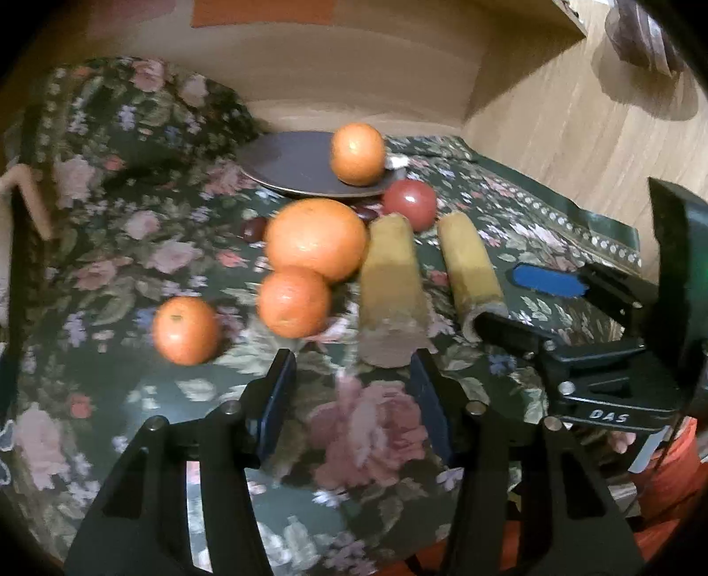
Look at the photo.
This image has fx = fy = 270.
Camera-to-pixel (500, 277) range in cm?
20.1
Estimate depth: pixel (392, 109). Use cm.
39.9
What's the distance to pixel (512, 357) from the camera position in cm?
14.8
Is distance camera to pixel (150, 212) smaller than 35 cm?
Yes.
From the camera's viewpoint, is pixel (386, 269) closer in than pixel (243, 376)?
No.
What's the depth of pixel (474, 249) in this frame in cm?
17.2
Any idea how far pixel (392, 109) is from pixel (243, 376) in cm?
46.9
